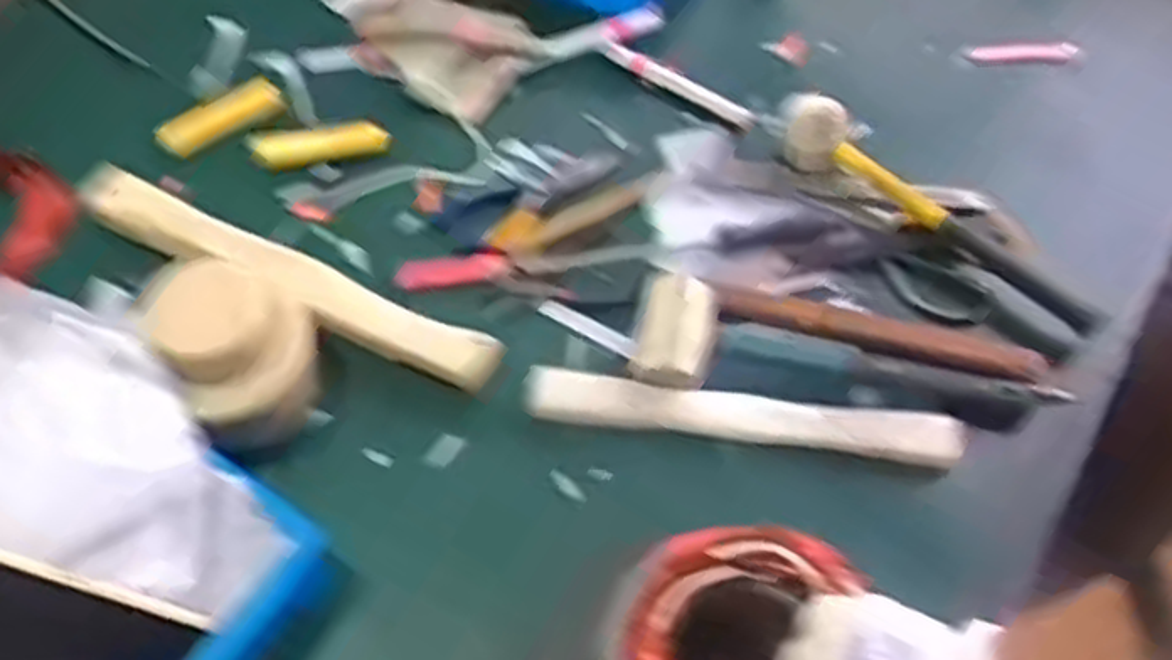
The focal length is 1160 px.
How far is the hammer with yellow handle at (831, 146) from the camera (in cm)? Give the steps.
Edge pixels: (781, 129), (1102, 319)
True span ≈ 29.3 cm
Apparent span = sqrt((1102 - 781)^2 + (319 - 129)^2) = 373 px
Depth = focal length * true span / apparent span = 1160 * 29.3 / 373 = 91.1 cm
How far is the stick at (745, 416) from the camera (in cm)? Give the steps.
Edge pixels: (523, 391), (966, 443)
True span ≈ 31.9 cm
Apparent span = sqrt((966 - 523)^2 + (443 - 391)^2) = 446 px
Depth = focal length * true span / apparent span = 1160 * 31.9 / 446 = 83.0 cm
